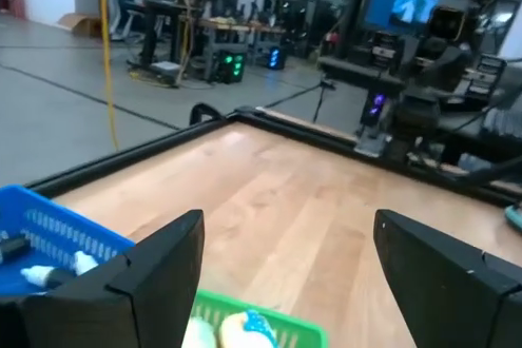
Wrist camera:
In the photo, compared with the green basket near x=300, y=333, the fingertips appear higher.
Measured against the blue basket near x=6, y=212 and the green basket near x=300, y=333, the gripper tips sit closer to the green basket.
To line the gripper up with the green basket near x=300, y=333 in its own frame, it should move 0.019 m to the right and 0.136 m down.
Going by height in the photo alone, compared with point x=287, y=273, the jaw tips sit higher.
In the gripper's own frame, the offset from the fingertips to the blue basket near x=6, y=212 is 0.236 m to the left, 0.092 m down and 0.174 m forward.
